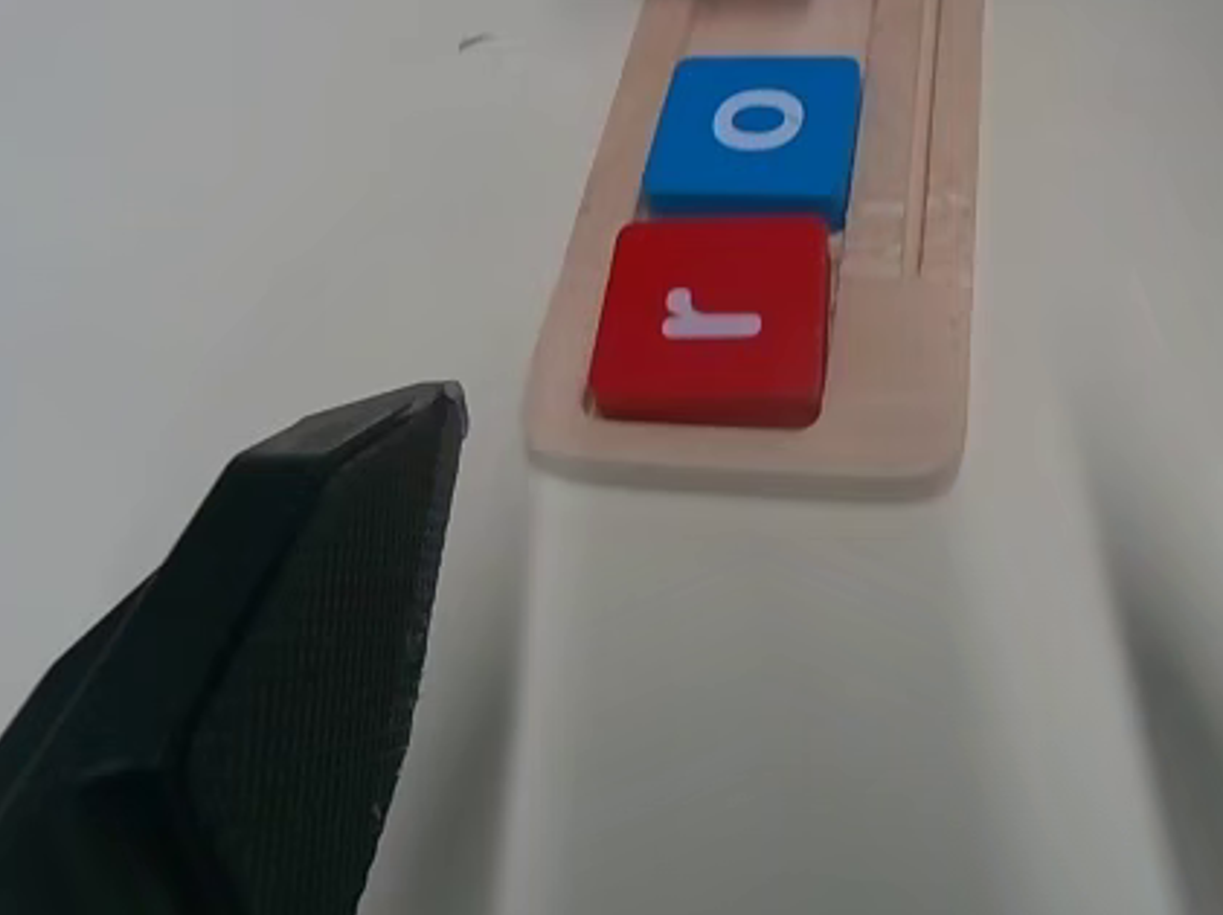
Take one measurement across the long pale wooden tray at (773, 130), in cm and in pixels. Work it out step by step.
Real span ≈ 5.7 cm
Edges: (607, 124), (976, 139)
Span in pixels = sqrt((976 - 607)^2 + (139 - 124)^2) = 369 px
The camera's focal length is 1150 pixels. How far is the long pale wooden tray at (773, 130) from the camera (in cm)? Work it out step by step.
Depth = focal length * real span / span in pixels = 1150 * 5.7 / 369 = 17.8 cm
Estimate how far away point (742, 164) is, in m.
0.16
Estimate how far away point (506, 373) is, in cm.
16.0
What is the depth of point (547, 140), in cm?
18.9
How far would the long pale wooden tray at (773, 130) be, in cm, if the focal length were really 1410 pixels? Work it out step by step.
Depth = focal length * real span / span in pixels = 1410 * 5.7 / 369 = 21.8 cm
